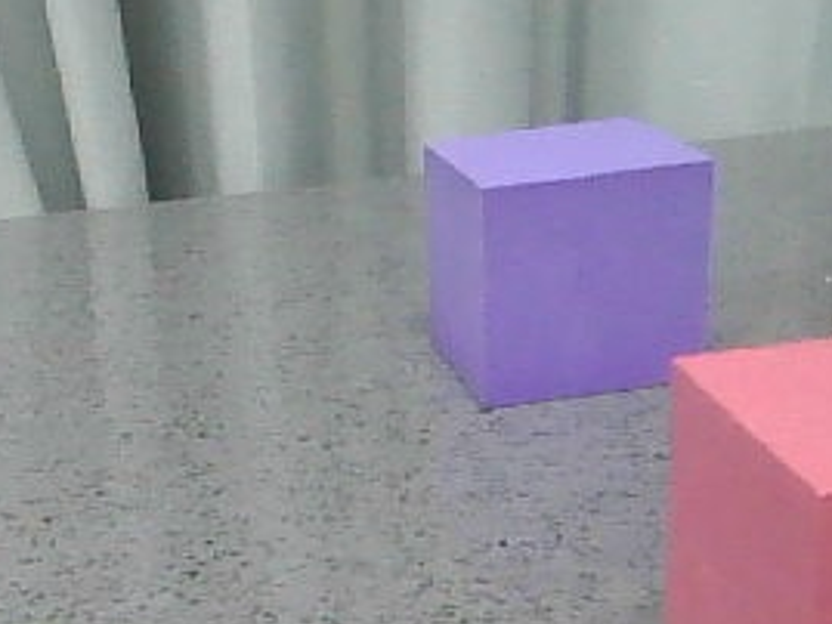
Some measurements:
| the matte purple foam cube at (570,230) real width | 3.1 in |
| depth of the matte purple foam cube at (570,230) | 15.1 in |
